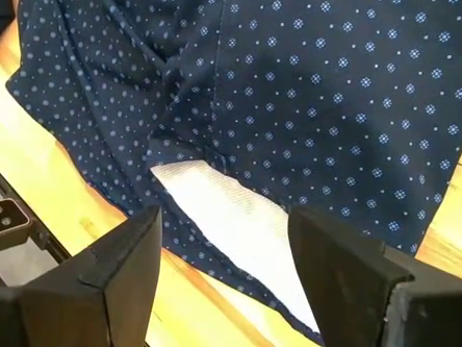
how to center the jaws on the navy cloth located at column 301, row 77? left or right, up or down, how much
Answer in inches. right: 1.9 inches and up: 1.3 inches
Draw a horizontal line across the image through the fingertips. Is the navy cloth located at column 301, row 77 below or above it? above
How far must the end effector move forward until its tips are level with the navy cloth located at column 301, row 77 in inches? ~4.0 inches
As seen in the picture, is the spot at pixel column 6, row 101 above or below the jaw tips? above
